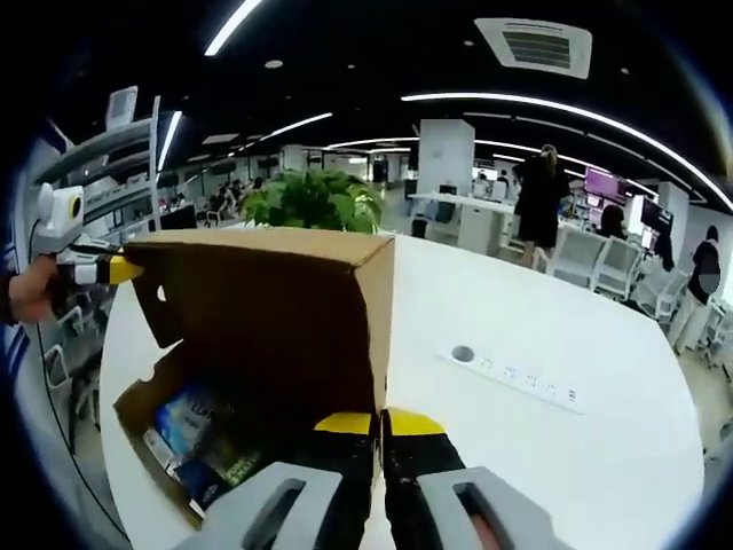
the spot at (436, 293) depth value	0.6 meters
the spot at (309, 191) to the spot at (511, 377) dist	0.5 meters
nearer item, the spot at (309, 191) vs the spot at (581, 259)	the spot at (309, 191)
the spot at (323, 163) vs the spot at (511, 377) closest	the spot at (511, 377)
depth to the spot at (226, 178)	4.7 meters
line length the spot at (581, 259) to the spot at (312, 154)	5.9 meters
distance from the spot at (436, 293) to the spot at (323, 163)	5.9 meters
